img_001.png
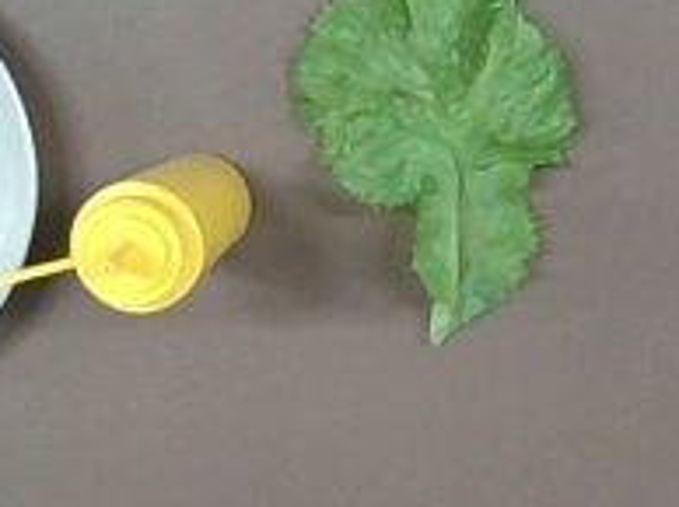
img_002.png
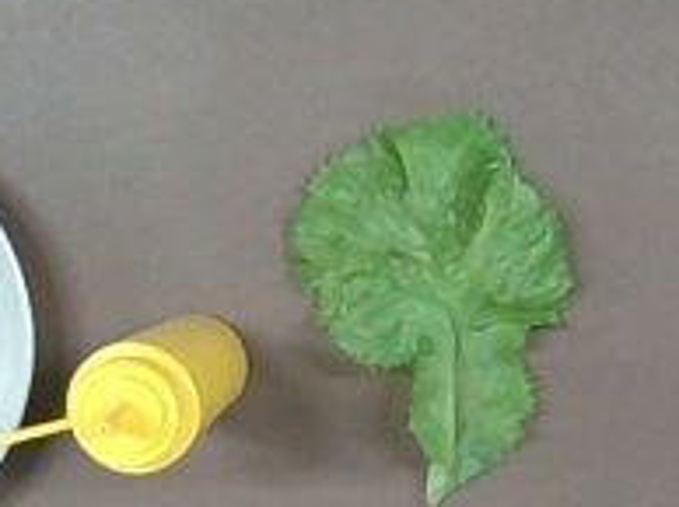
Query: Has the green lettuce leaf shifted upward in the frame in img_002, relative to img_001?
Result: no
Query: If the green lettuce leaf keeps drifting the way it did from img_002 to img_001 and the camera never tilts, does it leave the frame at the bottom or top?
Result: top
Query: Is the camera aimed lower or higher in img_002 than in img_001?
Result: higher
